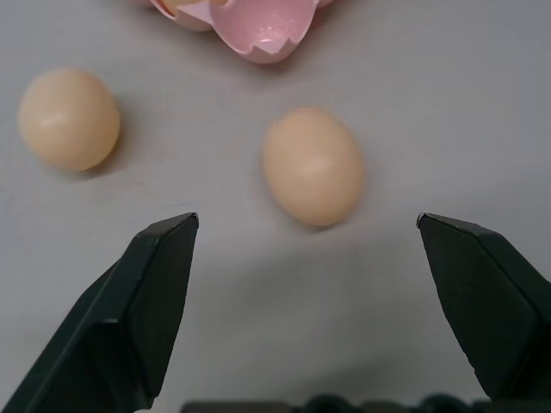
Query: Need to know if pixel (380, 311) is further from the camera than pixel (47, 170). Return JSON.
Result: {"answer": false}
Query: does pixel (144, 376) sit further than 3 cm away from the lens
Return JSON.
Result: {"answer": true}
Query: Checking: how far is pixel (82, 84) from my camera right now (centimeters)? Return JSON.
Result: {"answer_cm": 15}
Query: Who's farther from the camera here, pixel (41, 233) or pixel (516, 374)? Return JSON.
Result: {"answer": "pixel (41, 233)"}
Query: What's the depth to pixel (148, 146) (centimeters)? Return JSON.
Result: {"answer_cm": 17}
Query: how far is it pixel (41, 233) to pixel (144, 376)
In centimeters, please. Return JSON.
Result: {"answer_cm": 12}
